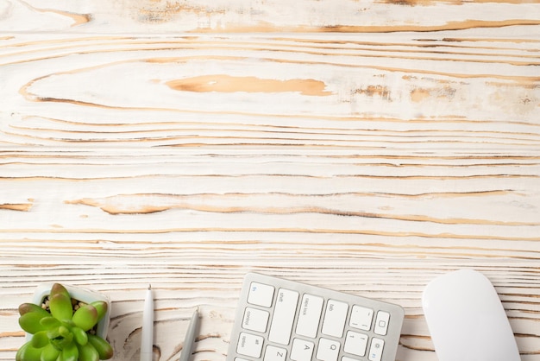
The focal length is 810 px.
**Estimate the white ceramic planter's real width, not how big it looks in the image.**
5.6 centimetres.

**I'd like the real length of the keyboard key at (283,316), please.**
4.1 centimetres.

